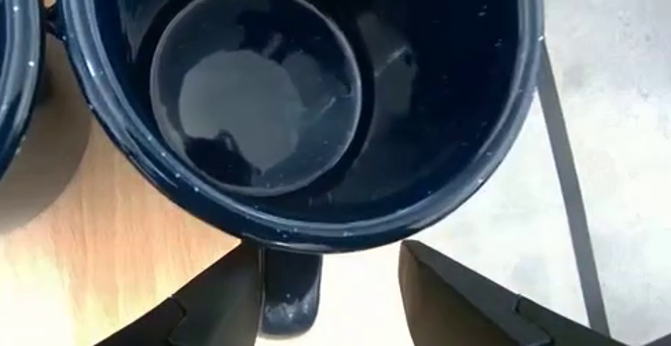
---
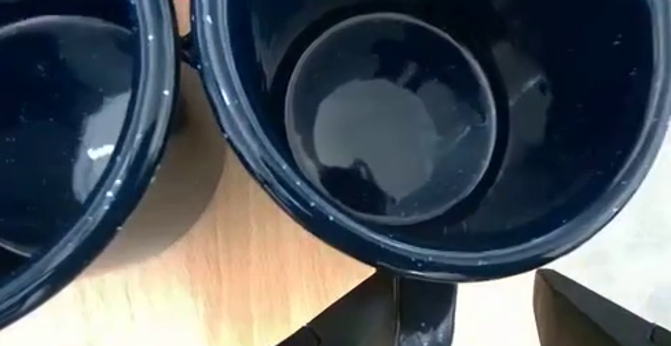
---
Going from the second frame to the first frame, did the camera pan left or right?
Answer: right
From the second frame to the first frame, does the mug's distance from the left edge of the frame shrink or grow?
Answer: shrink
